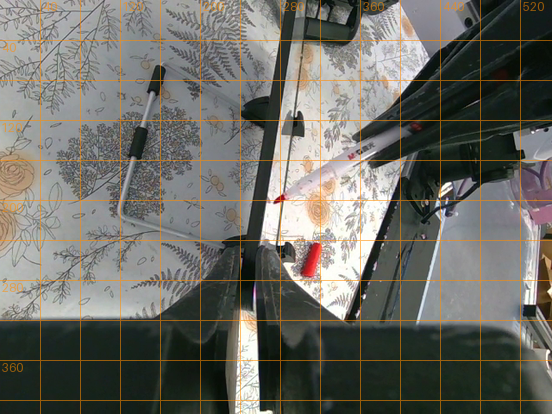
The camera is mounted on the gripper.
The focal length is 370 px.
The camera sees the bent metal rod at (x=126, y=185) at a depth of 29 centimeters.
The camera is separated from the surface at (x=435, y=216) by 64 centimeters.
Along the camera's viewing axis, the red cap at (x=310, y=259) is 41 centimeters out.
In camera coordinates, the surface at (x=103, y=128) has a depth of 29 centimeters.
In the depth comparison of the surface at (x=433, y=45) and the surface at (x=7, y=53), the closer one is the surface at (x=7, y=53).
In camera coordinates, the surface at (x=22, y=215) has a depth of 24 centimeters.
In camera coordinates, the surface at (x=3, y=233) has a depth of 23 centimeters.
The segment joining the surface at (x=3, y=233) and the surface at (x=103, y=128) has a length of 11 centimeters.
